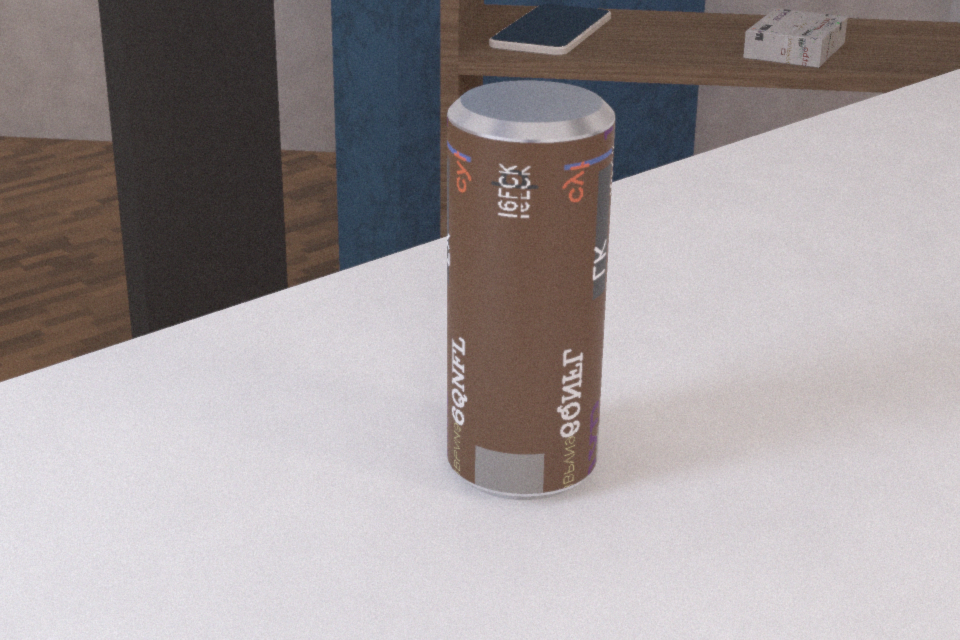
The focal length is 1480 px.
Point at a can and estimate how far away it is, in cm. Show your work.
Location: (526, 284)
Edge pixels: (531, 81), (531, 499)
Size in pixels = 499 − 81 = 418 px
Physical size ≈ 13.9 cm
Depth = focal length × physical size / size in pixels = 1480 × 13.9 / 418 = 49.2 cm
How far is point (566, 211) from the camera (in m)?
0.46
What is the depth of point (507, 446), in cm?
49.0
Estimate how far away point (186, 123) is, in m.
1.86
